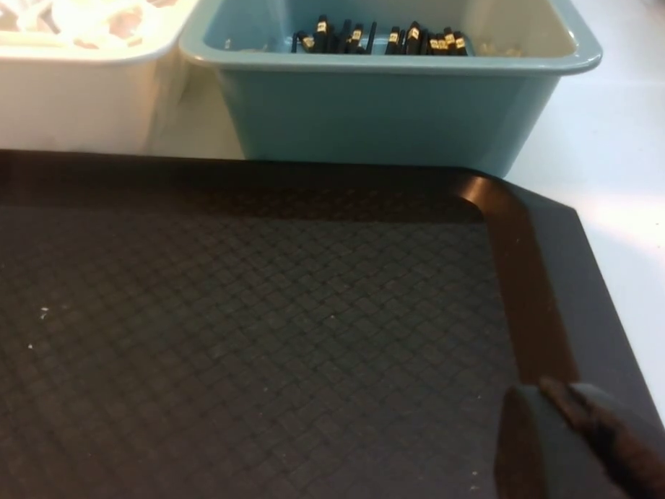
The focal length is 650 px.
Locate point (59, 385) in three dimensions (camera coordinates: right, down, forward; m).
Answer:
(-0.116, 0.058, 0.275)

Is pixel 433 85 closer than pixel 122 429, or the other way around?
pixel 122 429

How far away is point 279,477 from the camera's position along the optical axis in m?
0.242

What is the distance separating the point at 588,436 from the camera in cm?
9.2

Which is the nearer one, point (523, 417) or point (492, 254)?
point (523, 417)

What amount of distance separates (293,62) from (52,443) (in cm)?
21.0

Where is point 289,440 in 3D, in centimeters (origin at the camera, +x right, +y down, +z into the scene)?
(-1.7, 7.5, 25.5)

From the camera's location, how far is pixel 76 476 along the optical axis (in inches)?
9.53

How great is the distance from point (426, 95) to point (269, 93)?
0.278ft

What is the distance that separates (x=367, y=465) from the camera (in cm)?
24.6

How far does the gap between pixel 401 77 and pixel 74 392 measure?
0.221 meters

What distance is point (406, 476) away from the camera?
0.796 ft

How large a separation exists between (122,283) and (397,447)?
0.161 m

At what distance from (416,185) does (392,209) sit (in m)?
0.027

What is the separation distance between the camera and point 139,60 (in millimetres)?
343

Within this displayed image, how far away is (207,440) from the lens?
0.835 ft

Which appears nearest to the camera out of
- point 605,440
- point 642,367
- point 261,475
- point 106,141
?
point 605,440

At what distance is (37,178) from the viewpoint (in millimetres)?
401

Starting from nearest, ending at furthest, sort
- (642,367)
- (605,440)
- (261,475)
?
(605,440) → (261,475) → (642,367)

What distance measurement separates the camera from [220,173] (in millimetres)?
395

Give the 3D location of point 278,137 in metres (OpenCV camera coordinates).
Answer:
(-0.032, -0.066, 0.387)

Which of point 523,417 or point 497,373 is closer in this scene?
point 523,417

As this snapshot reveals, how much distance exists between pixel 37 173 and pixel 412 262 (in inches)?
9.40
